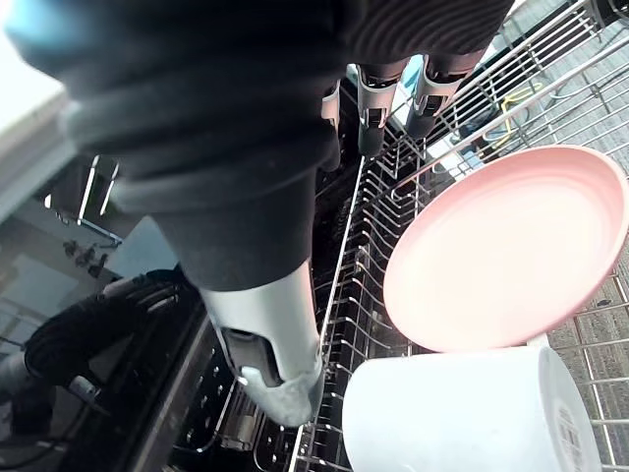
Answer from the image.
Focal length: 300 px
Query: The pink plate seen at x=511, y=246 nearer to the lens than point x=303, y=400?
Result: no
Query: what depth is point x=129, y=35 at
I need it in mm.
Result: 40 mm from the camera.
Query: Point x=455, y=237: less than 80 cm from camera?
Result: yes
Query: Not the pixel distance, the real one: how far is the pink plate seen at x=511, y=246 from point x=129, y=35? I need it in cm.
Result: roughly 30.8 cm
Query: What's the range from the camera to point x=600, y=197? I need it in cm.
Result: Maybe 22.1 cm.
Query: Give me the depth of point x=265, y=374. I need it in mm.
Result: The depth is 84 mm.
